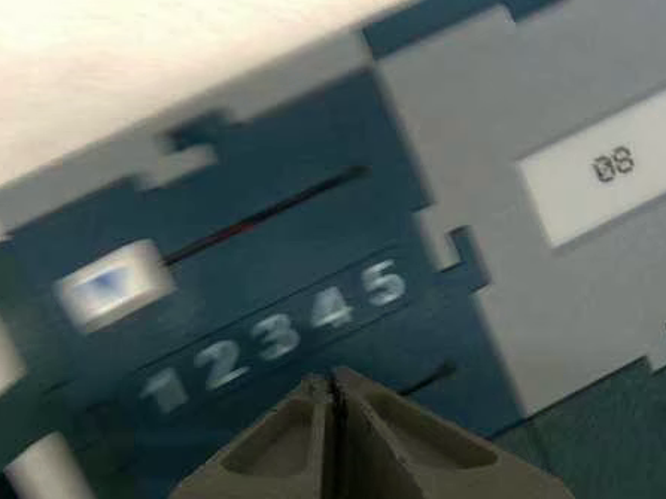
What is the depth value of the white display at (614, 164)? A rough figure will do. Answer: Roughly 0.17 meters.
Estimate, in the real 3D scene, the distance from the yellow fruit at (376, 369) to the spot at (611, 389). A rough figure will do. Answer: There isn't a yellow fruit in this view.
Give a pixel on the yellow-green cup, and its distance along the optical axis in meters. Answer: I don't see a yellow-green cup.
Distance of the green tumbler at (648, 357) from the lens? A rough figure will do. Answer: I can't see the green tumbler here.
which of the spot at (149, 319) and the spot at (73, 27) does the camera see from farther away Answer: The spot at (73, 27).
